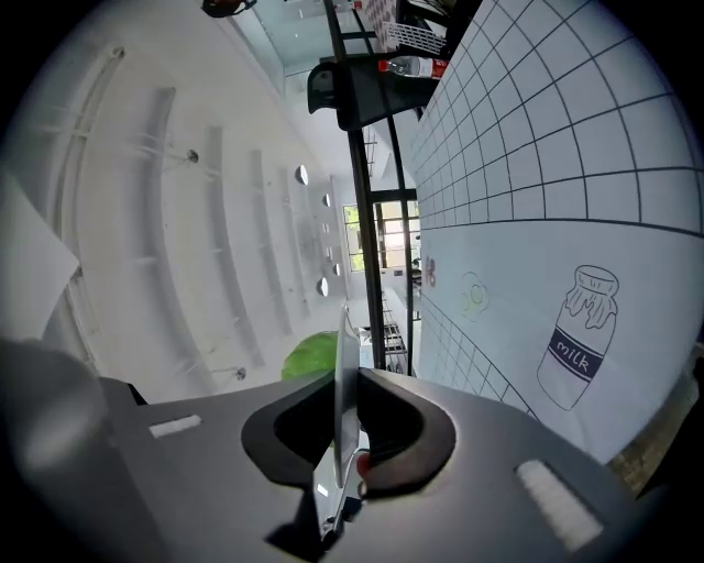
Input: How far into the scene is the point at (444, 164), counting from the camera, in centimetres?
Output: 39.0
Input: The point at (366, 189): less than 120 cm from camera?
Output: Yes.
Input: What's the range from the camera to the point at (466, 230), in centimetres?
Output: 36.3
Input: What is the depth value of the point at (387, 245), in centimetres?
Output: 630.8
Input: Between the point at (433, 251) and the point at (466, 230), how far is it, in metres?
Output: 0.226
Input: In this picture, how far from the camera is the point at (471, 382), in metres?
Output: 0.361
